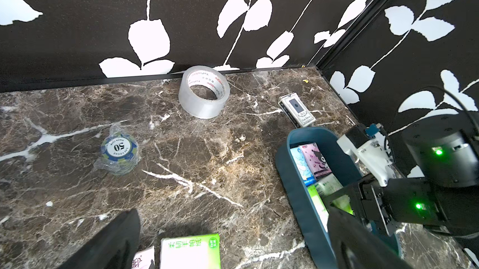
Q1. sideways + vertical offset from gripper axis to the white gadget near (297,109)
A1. 0.158 metres right, 0.131 metres down

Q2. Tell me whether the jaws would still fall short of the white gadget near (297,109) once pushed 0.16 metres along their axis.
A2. yes

